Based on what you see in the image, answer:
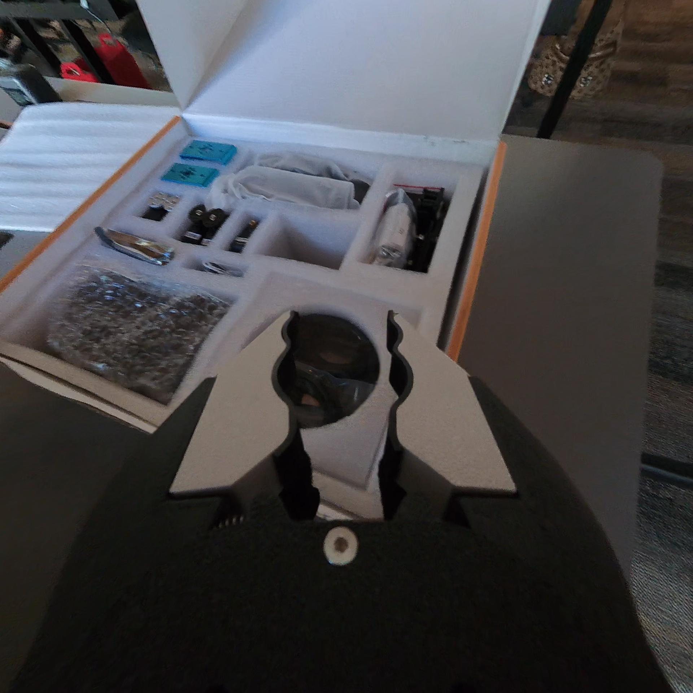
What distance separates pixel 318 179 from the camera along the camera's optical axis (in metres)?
0.255

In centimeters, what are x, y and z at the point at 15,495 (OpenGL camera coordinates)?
(-26.8, -12.1, -23.5)

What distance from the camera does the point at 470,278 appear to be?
17.9 centimetres

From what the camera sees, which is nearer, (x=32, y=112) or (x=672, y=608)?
(x=32, y=112)

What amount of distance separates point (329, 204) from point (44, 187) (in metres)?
0.483

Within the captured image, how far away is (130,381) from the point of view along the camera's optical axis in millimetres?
194

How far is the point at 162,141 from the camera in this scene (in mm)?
297

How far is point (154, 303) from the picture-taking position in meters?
0.223

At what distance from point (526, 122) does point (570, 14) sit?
3.531ft

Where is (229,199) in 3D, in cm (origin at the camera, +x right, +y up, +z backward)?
(-10.5, 13.2, -26.1)

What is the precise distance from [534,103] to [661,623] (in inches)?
86.83

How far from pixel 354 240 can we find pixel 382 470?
0.529 feet

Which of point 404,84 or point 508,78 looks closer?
point 508,78

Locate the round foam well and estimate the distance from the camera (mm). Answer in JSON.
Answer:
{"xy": [330, 371], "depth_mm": 201}

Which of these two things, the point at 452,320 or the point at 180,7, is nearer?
the point at 452,320

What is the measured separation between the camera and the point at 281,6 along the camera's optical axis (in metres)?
0.327

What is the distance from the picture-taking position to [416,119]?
251 mm

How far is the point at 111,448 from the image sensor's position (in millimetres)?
243
